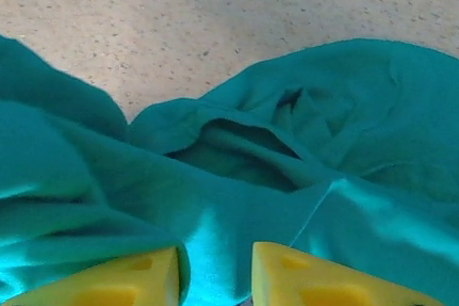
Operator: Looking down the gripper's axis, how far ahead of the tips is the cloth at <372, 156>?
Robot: roughly 157 millimetres
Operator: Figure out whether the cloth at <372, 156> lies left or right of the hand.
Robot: right
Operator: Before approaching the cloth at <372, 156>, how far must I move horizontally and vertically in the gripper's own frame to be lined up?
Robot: right: 102 millimetres, down: 73 millimetres
